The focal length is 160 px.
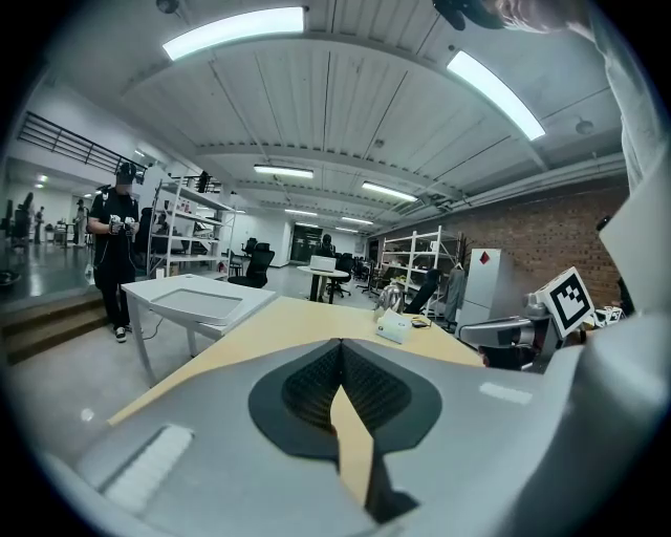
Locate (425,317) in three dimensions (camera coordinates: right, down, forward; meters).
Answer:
(0.597, 0.371, 0.975)

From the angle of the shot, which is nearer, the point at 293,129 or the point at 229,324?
the point at 229,324

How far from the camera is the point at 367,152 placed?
2.337 metres

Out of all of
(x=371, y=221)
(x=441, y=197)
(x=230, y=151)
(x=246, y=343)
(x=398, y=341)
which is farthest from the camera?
(x=371, y=221)

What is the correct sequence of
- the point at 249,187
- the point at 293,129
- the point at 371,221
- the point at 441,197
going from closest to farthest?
1. the point at 293,129
2. the point at 441,197
3. the point at 249,187
4. the point at 371,221

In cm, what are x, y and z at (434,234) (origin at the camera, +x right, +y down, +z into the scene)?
(205.7, -61.2, 304.4)

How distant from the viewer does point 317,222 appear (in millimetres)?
5311

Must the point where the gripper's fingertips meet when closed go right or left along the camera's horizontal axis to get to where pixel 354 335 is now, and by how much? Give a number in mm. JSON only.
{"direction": "right", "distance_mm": 65}

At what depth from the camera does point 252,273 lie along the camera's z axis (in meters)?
2.606

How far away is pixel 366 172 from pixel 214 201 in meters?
3.233

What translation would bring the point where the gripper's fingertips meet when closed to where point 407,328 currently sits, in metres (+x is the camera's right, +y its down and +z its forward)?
(0.285, 0.224, 0.500)

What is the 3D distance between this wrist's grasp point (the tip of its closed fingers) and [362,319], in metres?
0.781

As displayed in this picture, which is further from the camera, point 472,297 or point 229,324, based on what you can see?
point 472,297

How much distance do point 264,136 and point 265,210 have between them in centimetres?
326.9

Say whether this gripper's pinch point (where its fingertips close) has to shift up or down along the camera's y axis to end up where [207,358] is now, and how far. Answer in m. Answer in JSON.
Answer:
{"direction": "down", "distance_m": 0.211}

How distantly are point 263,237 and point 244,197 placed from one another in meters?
1.487

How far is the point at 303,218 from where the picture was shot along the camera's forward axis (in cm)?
527.4

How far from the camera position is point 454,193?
2.775 m

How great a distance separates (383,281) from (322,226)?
2742mm

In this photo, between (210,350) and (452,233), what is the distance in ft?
14.197

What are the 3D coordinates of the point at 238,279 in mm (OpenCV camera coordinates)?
(-1666, 275, 2402)

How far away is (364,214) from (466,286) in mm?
3746

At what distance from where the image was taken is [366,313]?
94.4cm

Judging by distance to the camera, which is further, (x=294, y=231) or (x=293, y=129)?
(x=294, y=231)

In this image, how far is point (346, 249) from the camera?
564.7 centimetres

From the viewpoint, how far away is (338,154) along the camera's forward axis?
2482mm

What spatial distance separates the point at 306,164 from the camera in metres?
2.956
